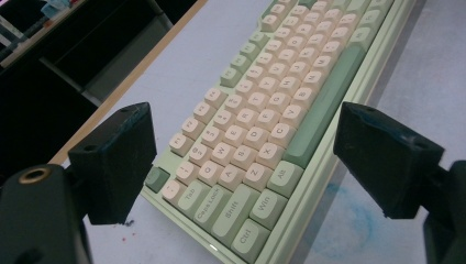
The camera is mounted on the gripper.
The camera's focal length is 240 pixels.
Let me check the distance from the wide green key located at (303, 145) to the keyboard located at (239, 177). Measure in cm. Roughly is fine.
About 5 centimeters apart.
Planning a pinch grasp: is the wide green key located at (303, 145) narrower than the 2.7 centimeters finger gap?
yes
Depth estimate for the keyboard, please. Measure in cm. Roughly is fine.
The camera is 18 centimeters from the keyboard.
